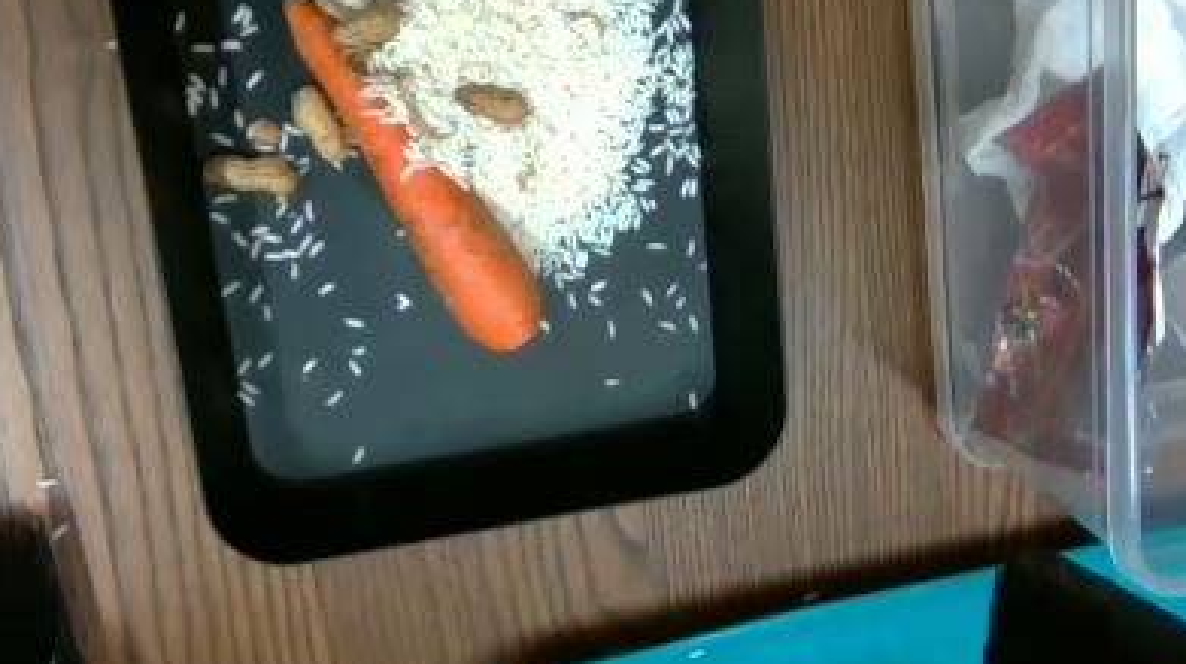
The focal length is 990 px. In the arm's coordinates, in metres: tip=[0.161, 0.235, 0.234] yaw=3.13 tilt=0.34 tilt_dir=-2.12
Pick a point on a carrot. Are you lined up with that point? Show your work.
Carrot: at (477, 271)
Spot straight below the gripper: (391, 225)
Gap right in the picture ≈ 0.025 m
Gap up in the picture ≈ -0.013 m
Picture right, in the arm's axes = (cos(yaw), sin(yaw)) = (cos(3.13), sin(3.13)) = (-1.000, 0.012)
Picture up, in the arm's axes = (-sin(yaw), cos(yaw)) = (-0.012, -1.000)
Move = gap right × picture right + gap up × picture up = 0.025 × (-1.000, 0.012) + (-0.013) × (-0.012, -1.000) = (-0.025, 0.013) m
New position = tip + move = (0.161, 0.235) + (-0.025, 0.013) = (0.136, 0.248) m
Length of the move = √((-0.025)² + 0.013²) = 0.028 m
Lined up (within 0.02 m)? 0.028 ≥ 0.02, so no
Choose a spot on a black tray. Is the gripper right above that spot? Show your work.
Black tray: at (471, 438)
Spot straight below the gripper: (391, 225)
Gap right in the picture ≈ 0.027 m
Gap up in the picture ≈ -0.077 m
Picture right, in the arm's axes = (cos(yaw), sin(yaw)) = (cos(3.13), sin(3.13)) = (-1.000, 0.012)
Picture up, in the arm's axes = (-sin(yaw), cos(yaw)) = (-0.012, -1.000)
Move = gap right × picture right + gap up × picture up = 0.027 × (-1.000, 0.012) + (-0.077) × (-0.012, -1.000) = (-0.026, 0.077) m
New position = tip + move = (0.161, 0.235) + (-0.026, 0.077) = (0.135, 0.312) m
Length of the move = √((-0.026)² + 0.077²) = 0.081 m
Lined up (within 0.02 m)? 0.081 ≥ 0.02, so no
